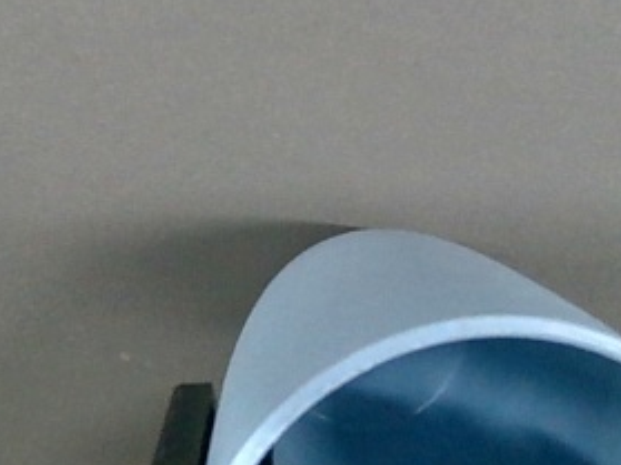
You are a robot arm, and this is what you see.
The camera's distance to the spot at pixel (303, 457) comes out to 209 millimetres.
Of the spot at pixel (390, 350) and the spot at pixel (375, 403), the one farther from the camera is the spot at pixel (375, 403).
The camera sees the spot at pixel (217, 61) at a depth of 196 millimetres.
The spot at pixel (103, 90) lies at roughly 195 millimetres from the camera.
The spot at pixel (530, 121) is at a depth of 207 millimetres.
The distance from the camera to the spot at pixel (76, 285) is 207 millimetres.
